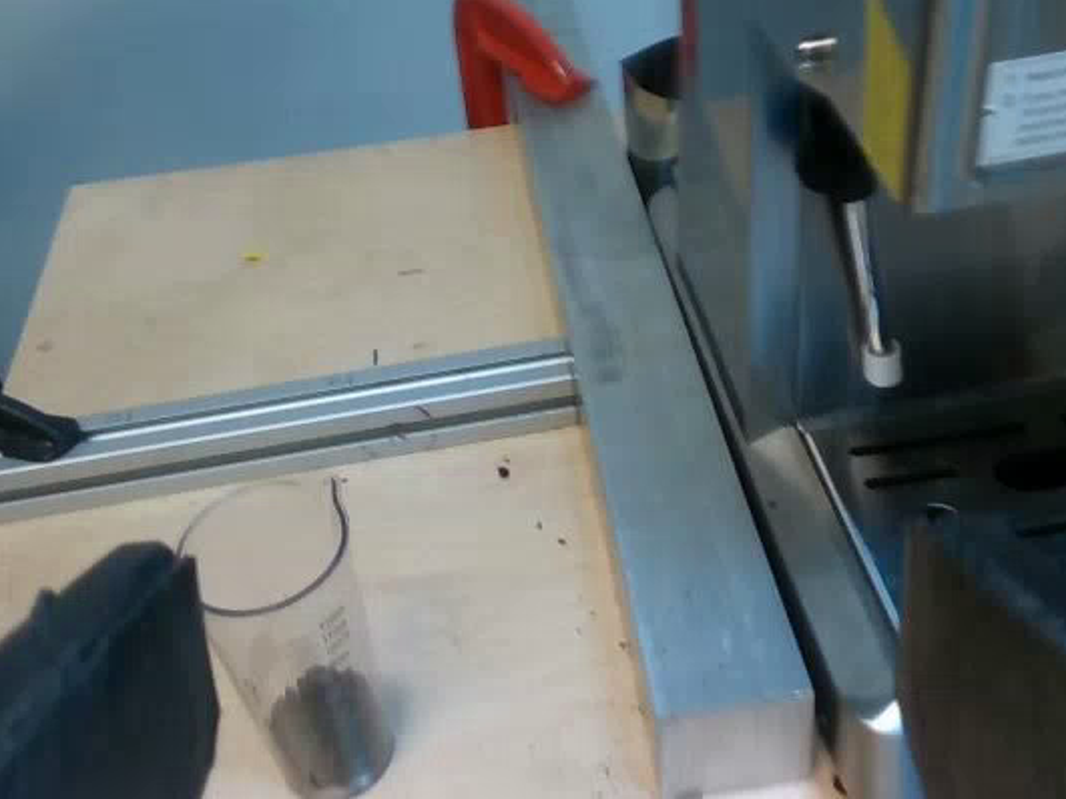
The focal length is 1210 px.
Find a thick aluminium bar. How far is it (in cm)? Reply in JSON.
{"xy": [378, 412], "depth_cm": 52.8}
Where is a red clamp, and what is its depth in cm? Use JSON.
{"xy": [498, 35], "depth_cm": 69.5}
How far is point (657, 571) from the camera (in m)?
0.418
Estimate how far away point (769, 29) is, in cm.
34.4
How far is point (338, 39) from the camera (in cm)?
119.4
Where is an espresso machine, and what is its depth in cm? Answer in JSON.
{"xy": [918, 51], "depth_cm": 24.7}
